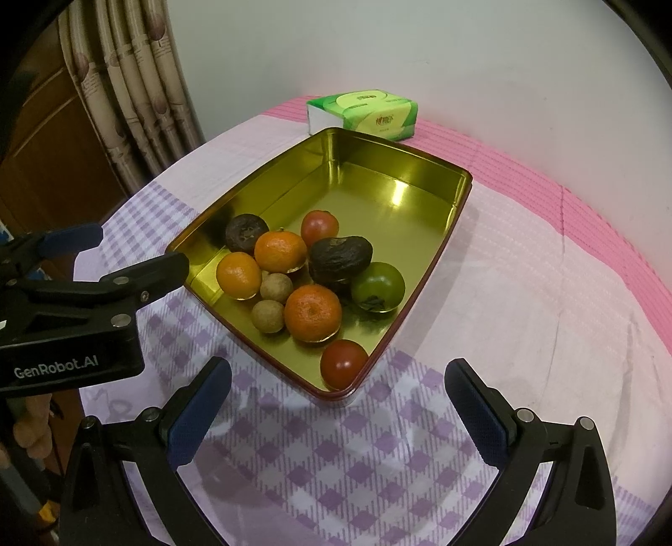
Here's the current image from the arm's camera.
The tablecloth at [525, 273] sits 207mm from the camera.
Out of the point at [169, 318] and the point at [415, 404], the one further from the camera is the point at [169, 318].
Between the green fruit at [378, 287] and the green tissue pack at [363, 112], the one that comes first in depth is the green fruit.
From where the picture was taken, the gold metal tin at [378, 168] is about 278mm away.
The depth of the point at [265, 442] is 145mm.
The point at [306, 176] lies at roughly 278mm from the camera.
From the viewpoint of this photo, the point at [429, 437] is 142mm away.
